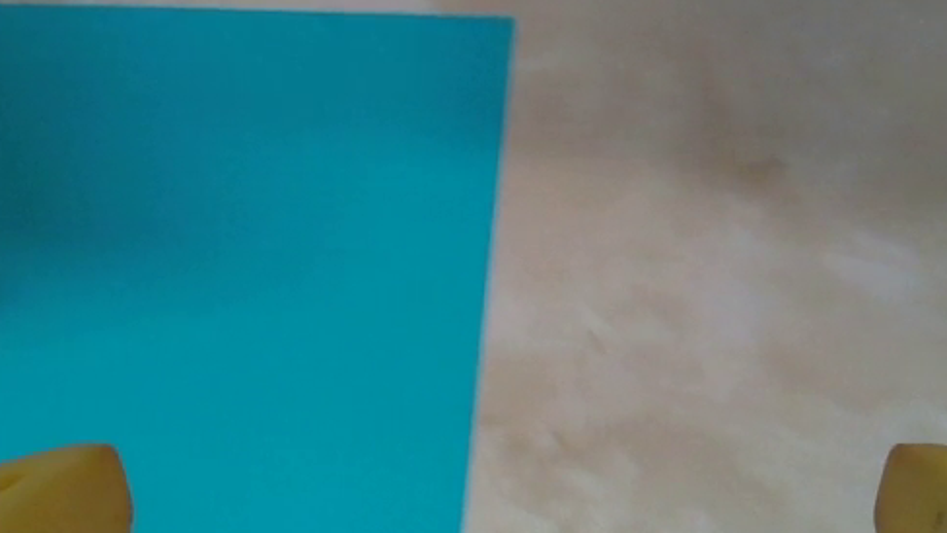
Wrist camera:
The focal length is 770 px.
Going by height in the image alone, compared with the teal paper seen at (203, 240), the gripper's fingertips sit lower.
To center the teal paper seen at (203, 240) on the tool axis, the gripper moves 3.4 inches to the left and 1.4 inches down.
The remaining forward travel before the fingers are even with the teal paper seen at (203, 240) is 5.0 inches.
